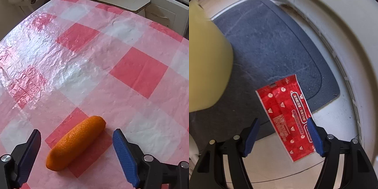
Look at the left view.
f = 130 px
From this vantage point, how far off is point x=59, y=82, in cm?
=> 16.8 cm
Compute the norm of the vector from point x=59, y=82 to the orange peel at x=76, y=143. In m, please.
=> 0.085 m
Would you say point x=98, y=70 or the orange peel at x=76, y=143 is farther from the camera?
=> point x=98, y=70
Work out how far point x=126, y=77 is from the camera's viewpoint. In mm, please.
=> 155 mm
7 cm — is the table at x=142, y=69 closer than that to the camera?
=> nope
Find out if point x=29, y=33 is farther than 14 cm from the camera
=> yep
